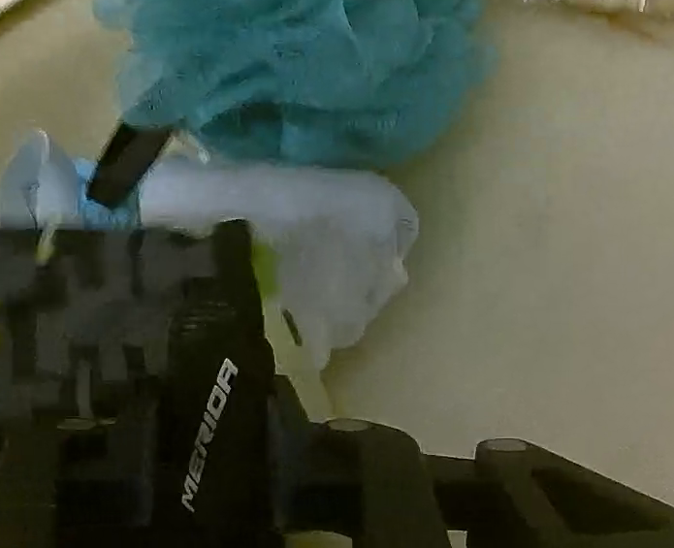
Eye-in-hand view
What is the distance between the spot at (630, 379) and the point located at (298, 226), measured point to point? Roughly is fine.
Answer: About 110mm, straight-line.
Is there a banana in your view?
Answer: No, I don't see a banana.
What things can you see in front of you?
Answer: I can see a fluffy teal mesh puff, a translucent white item, something yellow-green partly hidden, and black gripper parts.
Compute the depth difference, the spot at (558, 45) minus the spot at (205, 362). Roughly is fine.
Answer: 149mm farther.
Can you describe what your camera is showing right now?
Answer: A black gripper reaches over a pale surface towards a whitish, translucent object, with a ruffled teal puff lying just beyond it.
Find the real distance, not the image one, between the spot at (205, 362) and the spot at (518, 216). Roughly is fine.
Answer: My estimate is 148mm.
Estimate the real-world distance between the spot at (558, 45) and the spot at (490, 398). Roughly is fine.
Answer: Close to 144mm.
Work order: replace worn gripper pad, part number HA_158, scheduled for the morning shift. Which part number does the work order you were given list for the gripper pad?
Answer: The work order lists part number HA_158.
